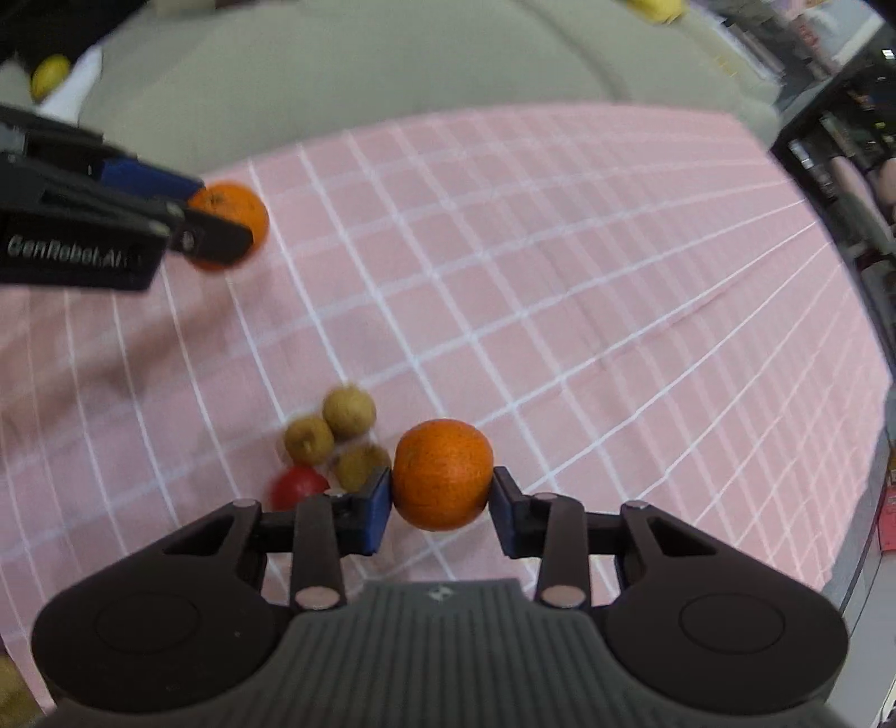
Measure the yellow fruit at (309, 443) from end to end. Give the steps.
True size ~ 2.2 cm
Edge pixels: (303, 417), (314, 465)
Apparent size = sqrt((314 - 303)**2 + (465 - 417)**2) = 49 px
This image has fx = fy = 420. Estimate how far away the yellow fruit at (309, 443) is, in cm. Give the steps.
Depth = focal length * true size / apparent size = 420 * 2.2 / 49 = 18.9 cm
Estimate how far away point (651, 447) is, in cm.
24.6
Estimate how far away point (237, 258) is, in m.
0.144
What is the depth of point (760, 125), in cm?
76.2
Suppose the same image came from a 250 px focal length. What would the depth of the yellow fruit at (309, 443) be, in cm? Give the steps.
Depth = focal length * true size / apparent size = 250 * 2.2 / 49 = 11.2 cm
